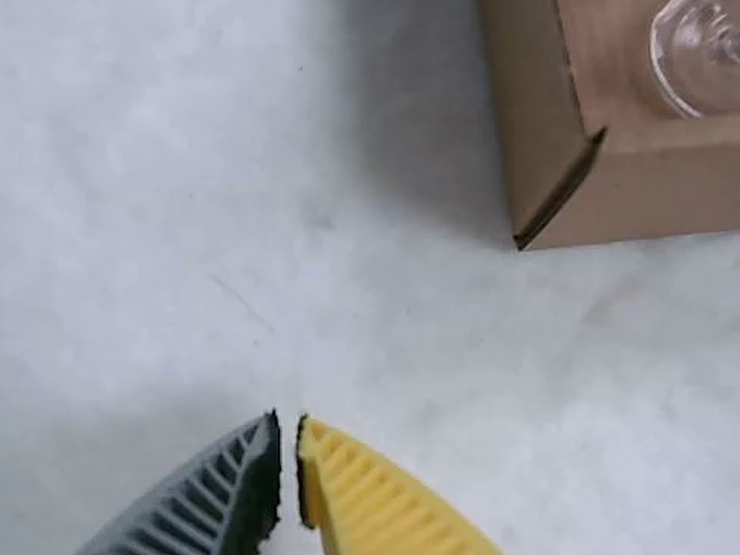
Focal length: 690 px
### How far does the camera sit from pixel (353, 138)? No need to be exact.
20cm

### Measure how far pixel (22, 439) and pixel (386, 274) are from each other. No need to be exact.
11cm

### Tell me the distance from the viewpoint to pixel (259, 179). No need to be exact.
19cm

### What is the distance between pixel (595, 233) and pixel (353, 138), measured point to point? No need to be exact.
7cm

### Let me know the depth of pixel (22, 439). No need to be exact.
18cm

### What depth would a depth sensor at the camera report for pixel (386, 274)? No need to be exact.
19cm

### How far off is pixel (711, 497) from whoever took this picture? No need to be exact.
17cm

